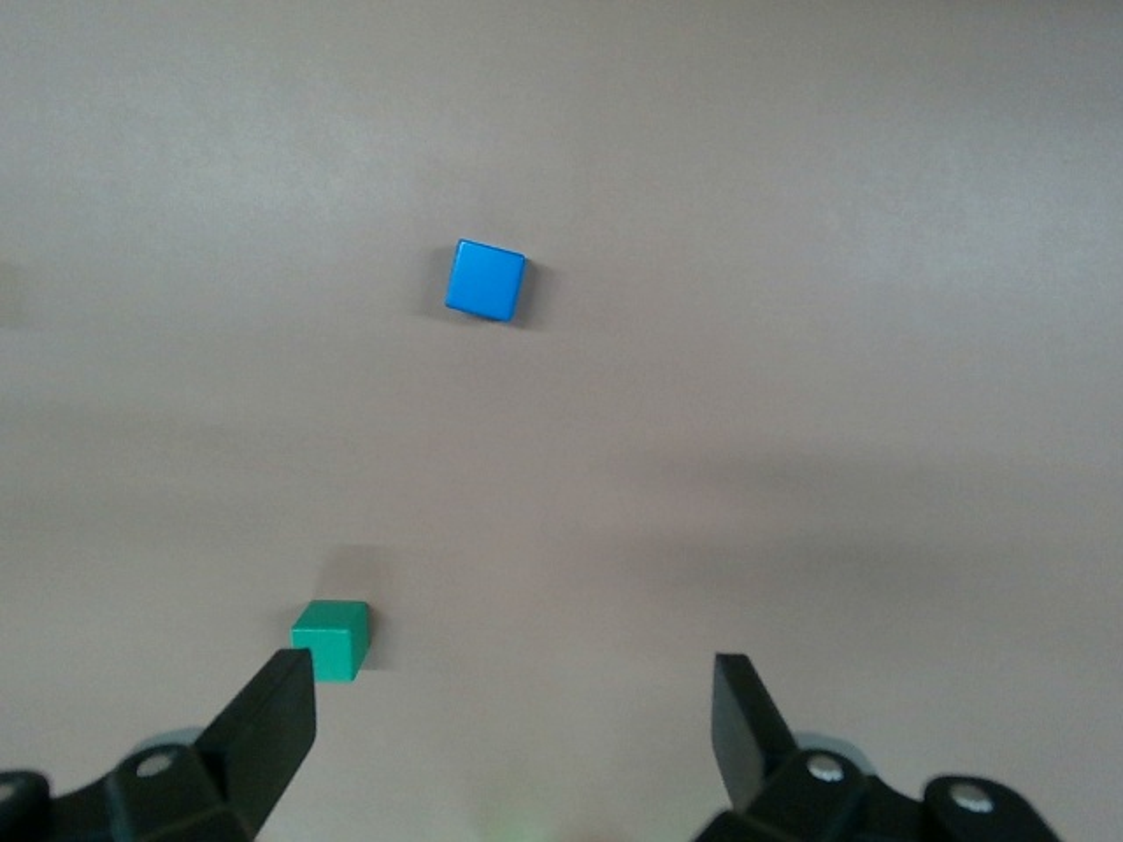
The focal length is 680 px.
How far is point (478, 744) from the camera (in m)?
0.632
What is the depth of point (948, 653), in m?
0.624
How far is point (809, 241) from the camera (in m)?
0.541
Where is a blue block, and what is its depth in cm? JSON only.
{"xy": [485, 279], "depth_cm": 49.3}
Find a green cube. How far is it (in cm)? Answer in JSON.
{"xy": [334, 630], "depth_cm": 54.9}
